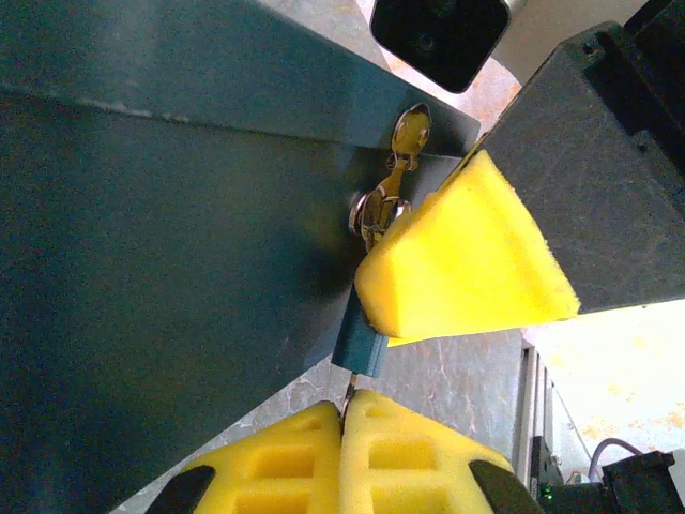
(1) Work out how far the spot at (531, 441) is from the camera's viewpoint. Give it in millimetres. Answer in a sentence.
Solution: Seen from the camera, the spot at (531, 441) lies at a depth of 527 millimetres.
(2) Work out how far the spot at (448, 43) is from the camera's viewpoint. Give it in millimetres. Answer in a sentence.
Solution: Seen from the camera, the spot at (448, 43) lies at a depth of 142 millimetres.
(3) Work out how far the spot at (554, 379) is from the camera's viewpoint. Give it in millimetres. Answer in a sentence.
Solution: Seen from the camera, the spot at (554, 379) lies at a depth of 726 millimetres.
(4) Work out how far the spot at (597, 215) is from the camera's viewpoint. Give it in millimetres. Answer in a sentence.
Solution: Seen from the camera, the spot at (597, 215) lies at a depth of 81 millimetres.
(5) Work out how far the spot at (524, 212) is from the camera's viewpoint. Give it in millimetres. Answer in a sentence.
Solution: Seen from the camera, the spot at (524, 212) lies at a depth of 81 millimetres.
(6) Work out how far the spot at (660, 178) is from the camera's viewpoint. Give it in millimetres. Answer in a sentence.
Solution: Seen from the camera, the spot at (660, 178) lies at a depth of 87 millimetres.
